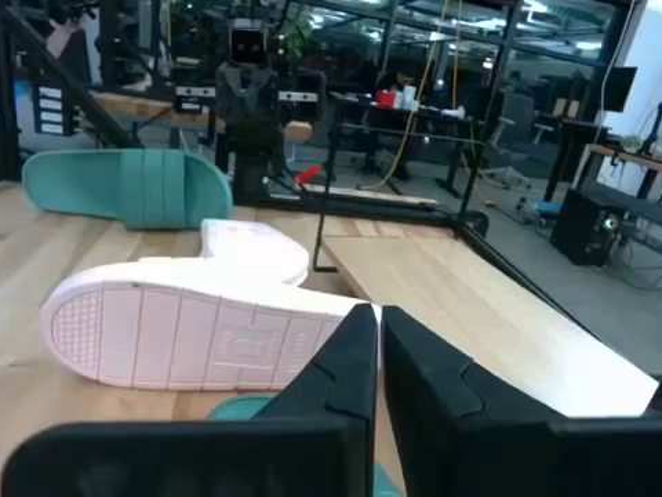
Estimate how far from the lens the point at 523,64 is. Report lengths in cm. Roughly 461.2 centimeters.
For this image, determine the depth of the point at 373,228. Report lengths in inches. Roughly 29.3 inches.
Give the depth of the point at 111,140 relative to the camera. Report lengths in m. Roughly 0.688 meters.
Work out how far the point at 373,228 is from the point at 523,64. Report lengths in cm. Roughly 473.4 centimeters.
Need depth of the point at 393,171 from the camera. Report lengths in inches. Roughly 192.1 inches.
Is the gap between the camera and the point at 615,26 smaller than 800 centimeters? Yes.
